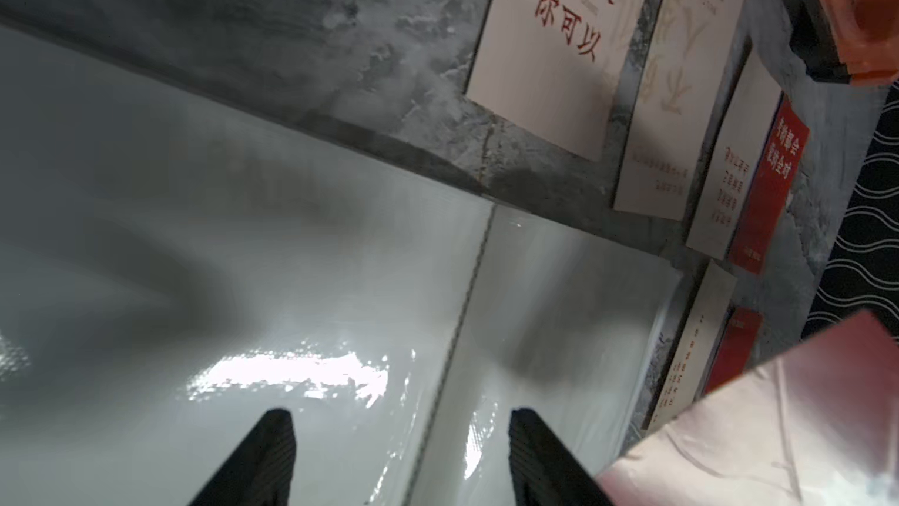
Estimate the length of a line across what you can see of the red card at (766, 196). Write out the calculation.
Physical size ≈ 14.3 cm
Opposite edges: (741, 267), (796, 115)
Apparent size = √((796 - 741)² + (267 - 115)²) = 162 px
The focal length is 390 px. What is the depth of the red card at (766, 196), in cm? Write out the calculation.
Depth = focal length × physical size / apparent size = 390 × 14.3 / 162 = 34.4 cm
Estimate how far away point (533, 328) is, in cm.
17.1
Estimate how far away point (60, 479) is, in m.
0.097
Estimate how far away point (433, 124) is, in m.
0.146
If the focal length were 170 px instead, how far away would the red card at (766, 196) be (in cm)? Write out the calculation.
Depth = focal length × physical size / apparent size = 170 × 14.3 / 162 = 15.0 cm
